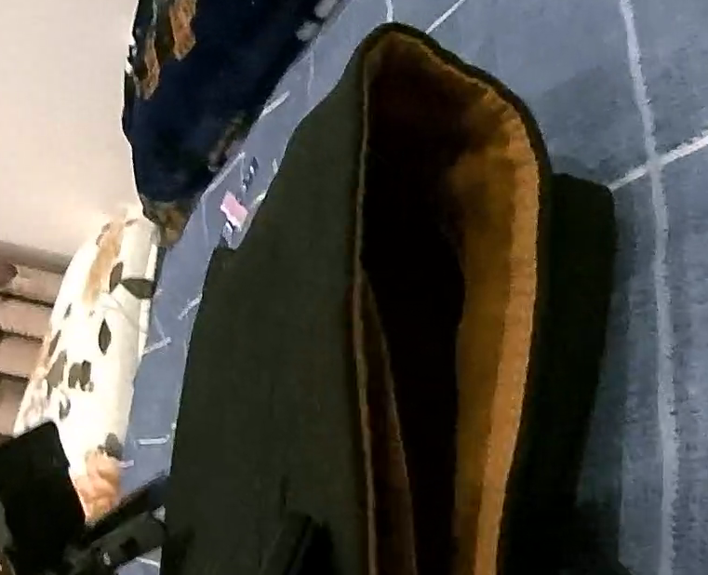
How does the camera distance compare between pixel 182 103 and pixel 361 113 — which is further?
pixel 182 103

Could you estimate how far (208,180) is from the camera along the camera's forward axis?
0.632 meters

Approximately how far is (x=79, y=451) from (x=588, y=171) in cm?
87.8

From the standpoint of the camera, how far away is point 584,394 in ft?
0.364

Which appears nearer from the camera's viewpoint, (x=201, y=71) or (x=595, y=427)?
(x=595, y=427)

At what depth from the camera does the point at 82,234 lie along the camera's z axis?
3.779 feet

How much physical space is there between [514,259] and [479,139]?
2.7 cm

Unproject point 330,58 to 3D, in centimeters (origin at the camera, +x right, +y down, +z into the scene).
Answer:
(-1.8, -15.2, 35.9)

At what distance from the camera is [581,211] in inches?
4.67

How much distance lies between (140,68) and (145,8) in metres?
0.085

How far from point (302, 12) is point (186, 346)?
30.9 cm

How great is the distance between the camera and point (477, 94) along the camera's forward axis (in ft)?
0.354

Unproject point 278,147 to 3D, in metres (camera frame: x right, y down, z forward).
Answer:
(-0.055, -0.101, 0.405)

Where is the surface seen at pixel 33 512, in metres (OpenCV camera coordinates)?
(-0.208, 0.130, 0.302)

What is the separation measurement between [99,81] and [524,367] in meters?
0.835

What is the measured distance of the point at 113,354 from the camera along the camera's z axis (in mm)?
822

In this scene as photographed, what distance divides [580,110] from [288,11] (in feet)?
1.100

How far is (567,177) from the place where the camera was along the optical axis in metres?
0.125

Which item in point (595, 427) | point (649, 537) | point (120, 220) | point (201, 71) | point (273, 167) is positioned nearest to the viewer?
point (649, 537)

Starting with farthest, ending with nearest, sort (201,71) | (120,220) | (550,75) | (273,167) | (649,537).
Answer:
(120,220) > (201,71) > (273,167) > (550,75) > (649,537)

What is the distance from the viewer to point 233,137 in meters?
0.547

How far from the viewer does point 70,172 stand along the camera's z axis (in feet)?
3.119

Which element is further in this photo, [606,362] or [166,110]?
[166,110]
